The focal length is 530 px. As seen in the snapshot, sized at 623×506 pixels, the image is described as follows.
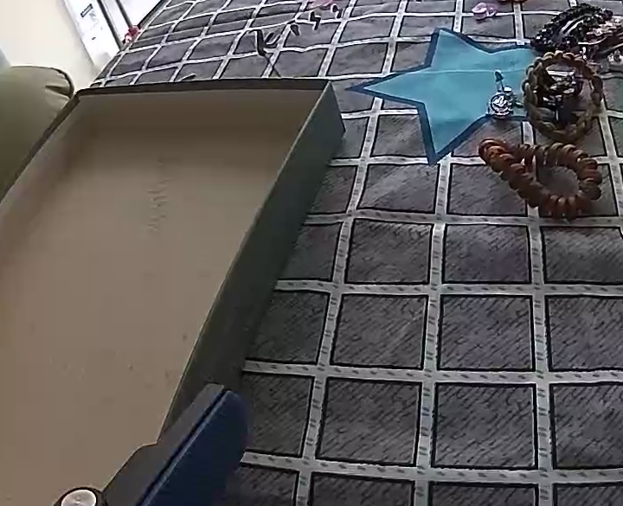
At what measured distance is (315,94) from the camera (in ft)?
0.913

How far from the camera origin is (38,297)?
0.283 meters

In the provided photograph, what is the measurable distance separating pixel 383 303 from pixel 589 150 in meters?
0.132

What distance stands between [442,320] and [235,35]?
12.03 inches

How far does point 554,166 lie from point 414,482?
0.159 m

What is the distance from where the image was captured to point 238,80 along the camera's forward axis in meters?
0.295

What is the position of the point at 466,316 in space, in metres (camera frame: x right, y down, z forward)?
(0.062, 0.026, 0.208)

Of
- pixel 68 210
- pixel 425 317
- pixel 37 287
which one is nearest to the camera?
pixel 425 317

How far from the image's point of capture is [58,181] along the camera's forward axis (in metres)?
0.344

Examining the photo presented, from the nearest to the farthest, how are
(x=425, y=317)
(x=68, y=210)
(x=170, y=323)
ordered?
(x=425, y=317)
(x=170, y=323)
(x=68, y=210)

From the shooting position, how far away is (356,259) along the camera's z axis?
241mm

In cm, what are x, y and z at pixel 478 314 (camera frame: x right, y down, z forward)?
(6.7, 2.5, 20.7)

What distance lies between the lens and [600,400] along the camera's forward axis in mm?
170

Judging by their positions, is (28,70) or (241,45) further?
(28,70)

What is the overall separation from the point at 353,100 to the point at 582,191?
5.97 inches

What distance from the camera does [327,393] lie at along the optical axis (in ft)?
0.679

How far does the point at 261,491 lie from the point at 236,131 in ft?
0.654

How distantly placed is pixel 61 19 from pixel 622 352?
1.381 meters

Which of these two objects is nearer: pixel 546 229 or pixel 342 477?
pixel 342 477

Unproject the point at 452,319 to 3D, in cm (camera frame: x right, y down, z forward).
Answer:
(5.7, 2.7, 21.0)

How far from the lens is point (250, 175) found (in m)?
0.290

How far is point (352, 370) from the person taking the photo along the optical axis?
0.209 m
